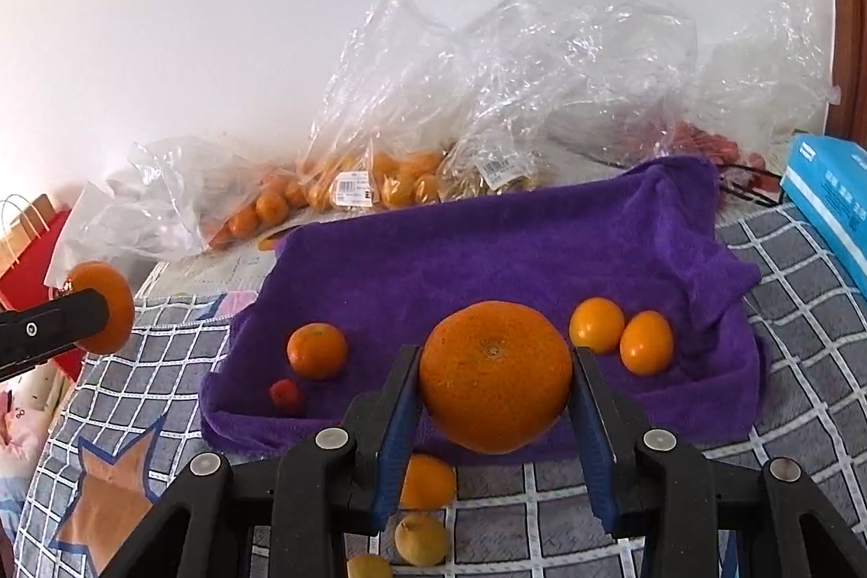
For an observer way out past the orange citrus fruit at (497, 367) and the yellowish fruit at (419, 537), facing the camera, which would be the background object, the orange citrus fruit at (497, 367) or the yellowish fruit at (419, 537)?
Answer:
the orange citrus fruit
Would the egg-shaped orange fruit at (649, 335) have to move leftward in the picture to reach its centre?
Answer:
yes
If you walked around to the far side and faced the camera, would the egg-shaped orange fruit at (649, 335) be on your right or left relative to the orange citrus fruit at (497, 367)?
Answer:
left
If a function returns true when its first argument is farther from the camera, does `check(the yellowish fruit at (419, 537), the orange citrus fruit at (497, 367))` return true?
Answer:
yes
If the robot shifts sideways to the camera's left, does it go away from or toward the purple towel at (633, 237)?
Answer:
away from
